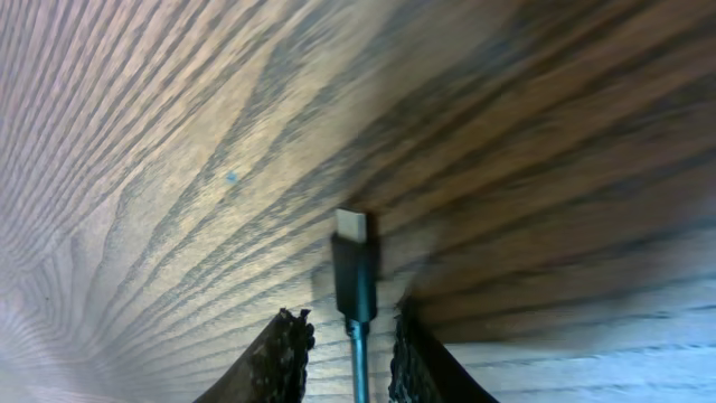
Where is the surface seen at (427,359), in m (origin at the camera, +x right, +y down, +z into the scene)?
(0.014, 0.031, 0.069)

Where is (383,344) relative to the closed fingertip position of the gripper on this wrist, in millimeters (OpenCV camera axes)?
(9, 8, 13)

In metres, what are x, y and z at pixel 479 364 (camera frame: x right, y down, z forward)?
(0.032, 0.042, 0.092)

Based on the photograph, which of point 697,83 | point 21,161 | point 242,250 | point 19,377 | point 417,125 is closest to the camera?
point 697,83

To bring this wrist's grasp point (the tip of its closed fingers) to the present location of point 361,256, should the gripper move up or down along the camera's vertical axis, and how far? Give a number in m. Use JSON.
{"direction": "up", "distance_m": 0.021}

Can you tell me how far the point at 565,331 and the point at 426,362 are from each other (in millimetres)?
32

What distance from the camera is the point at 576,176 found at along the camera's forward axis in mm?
62

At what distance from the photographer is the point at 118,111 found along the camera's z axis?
4.72 inches

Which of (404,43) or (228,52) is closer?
(404,43)

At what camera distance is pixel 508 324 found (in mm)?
83

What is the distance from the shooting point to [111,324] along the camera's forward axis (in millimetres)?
224

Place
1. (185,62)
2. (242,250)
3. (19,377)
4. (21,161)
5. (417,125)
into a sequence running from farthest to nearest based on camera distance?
(19,377)
(21,161)
(242,250)
(185,62)
(417,125)

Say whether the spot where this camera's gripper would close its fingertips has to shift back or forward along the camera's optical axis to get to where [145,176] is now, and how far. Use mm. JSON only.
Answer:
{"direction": "forward", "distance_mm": 34}

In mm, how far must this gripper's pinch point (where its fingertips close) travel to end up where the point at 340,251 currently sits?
23

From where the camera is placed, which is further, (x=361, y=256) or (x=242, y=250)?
(x=242, y=250)

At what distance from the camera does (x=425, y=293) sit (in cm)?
9.0

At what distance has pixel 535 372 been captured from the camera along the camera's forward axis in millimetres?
85

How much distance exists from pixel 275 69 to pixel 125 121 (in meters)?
0.069

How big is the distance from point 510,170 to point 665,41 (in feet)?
0.091

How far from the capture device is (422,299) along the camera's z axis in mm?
92

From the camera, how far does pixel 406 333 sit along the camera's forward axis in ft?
0.280

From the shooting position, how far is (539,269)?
0.240 ft

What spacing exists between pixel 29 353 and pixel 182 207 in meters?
0.478

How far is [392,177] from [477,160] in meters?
0.019

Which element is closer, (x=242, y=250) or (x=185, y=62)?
(x=185, y=62)

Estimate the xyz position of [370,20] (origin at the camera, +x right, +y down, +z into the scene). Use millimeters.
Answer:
(3, -33, 68)

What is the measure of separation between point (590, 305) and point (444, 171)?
3.9 cm
